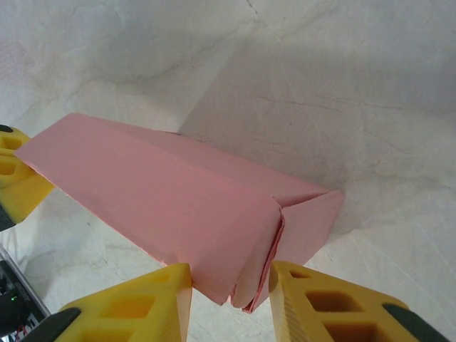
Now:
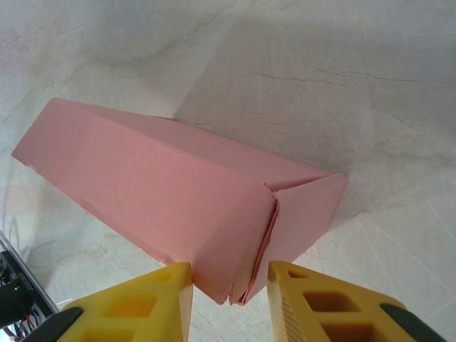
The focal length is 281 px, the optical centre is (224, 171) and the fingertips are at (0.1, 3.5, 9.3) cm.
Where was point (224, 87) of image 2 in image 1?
[226, 107]
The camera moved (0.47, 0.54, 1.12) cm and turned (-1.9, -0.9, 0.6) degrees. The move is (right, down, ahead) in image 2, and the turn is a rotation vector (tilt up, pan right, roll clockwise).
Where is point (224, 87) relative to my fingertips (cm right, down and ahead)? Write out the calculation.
Same point in image 1: (226, 107)
Lens distortion: small, but there's too little parallax to triangulate reliably
Depth by eye ≈ 21.7 cm
Right of the camera = (x − centre x) × depth / focal length = (224 − 224) × 21.7 / 281 = 0.0 cm
Down from the camera = (y − centre y) × depth / focal length = (87 − 171) × 21.7 / 281 = -6.5 cm
Offset = (right, down, depth) − fingertips = (0.0, -6.5, 21.7) − (0.1, 3.5, 9.3) = (-0.1, -10.0, 12.4) cm
Between the fingers? no
